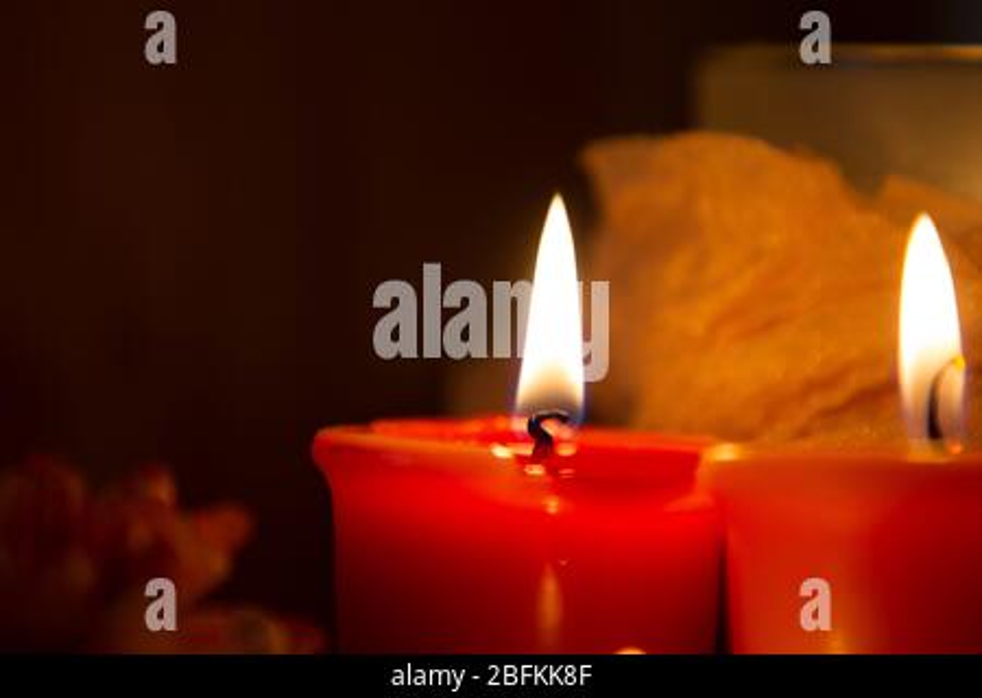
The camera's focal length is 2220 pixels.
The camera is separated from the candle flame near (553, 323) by 0.297 m.
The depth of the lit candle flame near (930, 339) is 0.287 m.
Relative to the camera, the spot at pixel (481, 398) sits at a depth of 0.381 m.
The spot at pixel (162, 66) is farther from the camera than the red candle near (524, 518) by 0.082 m.
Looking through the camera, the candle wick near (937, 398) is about 0.282 m away.
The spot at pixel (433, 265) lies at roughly 0.377 m from the camera.
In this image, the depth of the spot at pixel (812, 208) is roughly 0.348 m.
